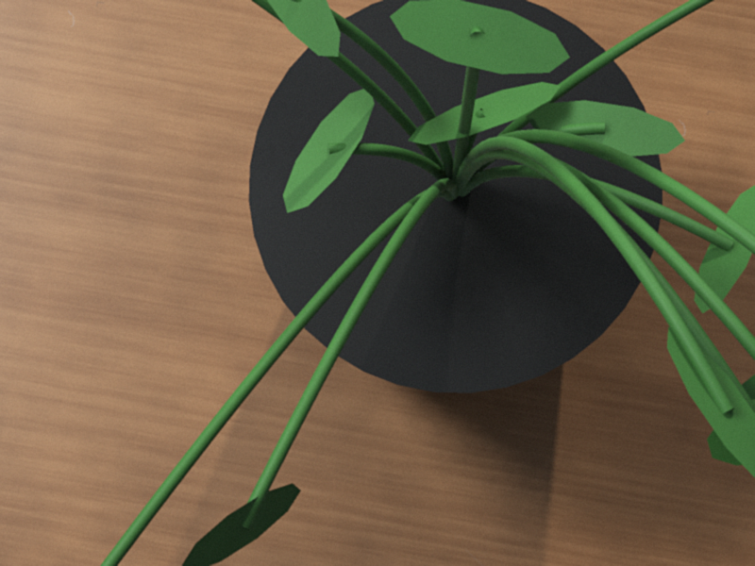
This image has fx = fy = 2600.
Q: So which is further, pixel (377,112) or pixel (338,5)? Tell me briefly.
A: Pixel (338,5) is more distant.
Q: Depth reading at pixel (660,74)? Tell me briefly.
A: The camera is 108.4 centimetres from pixel (660,74).
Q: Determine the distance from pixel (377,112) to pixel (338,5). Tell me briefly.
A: Around 15.7 centimetres.
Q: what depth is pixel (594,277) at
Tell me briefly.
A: Depth: 93.3 centimetres.
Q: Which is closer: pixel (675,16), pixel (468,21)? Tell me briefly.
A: Pixel (468,21), it seems.
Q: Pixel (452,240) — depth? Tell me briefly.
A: 93.5 centimetres.
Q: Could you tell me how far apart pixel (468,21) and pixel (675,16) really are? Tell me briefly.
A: Roughly 18.2 centimetres.
